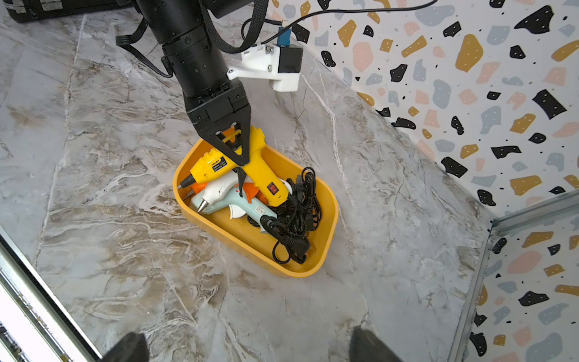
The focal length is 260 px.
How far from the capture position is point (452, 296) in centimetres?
53.0

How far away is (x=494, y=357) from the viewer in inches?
19.65

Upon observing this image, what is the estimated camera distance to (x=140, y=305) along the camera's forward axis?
31.7 cm

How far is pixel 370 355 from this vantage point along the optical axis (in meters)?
0.084

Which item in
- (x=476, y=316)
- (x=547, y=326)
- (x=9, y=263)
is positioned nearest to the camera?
(x=9, y=263)

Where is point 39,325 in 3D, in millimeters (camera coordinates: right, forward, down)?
(-297, 265, 160)

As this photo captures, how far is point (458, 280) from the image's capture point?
0.553 m

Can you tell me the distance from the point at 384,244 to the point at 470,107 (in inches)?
13.39

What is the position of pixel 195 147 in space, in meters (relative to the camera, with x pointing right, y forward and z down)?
(-0.144, 0.388, -0.046)

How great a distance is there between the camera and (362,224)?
524mm

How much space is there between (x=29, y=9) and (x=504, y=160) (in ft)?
3.203

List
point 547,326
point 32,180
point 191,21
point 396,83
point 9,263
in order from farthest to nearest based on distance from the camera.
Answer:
point 396,83 > point 547,326 > point 32,180 > point 9,263 > point 191,21

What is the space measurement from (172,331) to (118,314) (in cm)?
7.3

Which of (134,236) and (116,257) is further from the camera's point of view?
(134,236)

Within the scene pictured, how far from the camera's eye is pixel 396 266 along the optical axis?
51.0cm

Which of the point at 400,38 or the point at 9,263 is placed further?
the point at 400,38

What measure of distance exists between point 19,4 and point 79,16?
95 millimetres

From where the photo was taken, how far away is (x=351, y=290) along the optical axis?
451 millimetres

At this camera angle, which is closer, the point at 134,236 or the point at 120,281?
the point at 120,281

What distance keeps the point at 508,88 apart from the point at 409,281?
1.284 ft

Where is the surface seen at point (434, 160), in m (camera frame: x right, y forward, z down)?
(0.352, 0.725, -0.046)

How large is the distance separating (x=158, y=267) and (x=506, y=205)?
0.765m

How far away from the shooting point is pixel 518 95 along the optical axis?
579mm
